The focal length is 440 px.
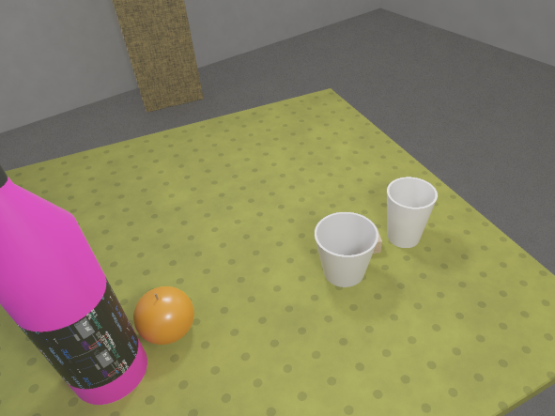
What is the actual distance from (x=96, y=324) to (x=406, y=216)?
16.53 inches

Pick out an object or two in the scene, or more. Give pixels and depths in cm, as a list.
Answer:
- bottle [50, 284]: 39.2 cm
- cup [408, 218]: 62.6 cm

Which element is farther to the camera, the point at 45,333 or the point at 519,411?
the point at 519,411

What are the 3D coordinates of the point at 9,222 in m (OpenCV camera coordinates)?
(-0.210, 0.012, 0.366)

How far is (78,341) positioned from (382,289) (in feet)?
1.279

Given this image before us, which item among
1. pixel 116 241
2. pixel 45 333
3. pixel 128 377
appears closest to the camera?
pixel 45 333

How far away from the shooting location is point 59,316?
0.417m

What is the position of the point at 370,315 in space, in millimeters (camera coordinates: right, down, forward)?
(129, 148, 590)

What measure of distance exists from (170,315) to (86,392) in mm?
119

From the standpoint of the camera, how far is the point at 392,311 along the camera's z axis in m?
0.592

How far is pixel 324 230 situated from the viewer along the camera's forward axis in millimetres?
632

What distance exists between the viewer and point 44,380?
1.825 feet

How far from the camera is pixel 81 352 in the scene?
45.6 cm

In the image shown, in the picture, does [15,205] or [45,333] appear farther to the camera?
[45,333]

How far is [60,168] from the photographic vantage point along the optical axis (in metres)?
0.898

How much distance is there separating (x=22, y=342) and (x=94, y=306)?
0.239 m

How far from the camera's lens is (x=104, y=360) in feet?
1.573

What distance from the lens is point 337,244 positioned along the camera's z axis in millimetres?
659
